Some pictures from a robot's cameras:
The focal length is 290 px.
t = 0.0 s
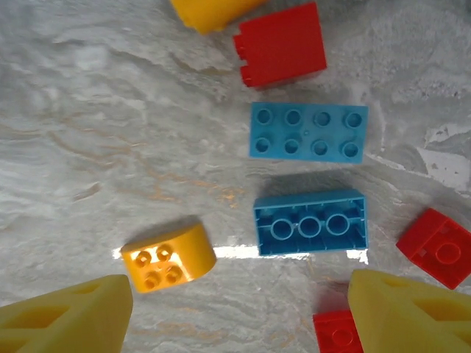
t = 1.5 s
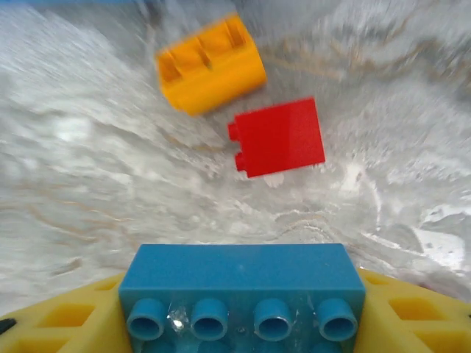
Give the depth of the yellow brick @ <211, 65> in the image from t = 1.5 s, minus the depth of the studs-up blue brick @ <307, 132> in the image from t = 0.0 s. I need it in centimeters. -2.8
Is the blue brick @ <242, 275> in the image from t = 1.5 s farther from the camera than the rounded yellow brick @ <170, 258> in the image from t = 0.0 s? No.
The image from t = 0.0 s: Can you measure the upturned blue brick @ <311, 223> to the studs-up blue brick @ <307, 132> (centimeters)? 5.5
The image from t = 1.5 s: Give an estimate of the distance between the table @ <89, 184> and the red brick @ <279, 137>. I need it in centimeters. 12.4
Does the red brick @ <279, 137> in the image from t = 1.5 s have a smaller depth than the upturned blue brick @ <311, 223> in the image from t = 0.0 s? Yes.
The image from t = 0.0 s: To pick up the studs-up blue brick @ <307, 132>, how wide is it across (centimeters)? 3.1
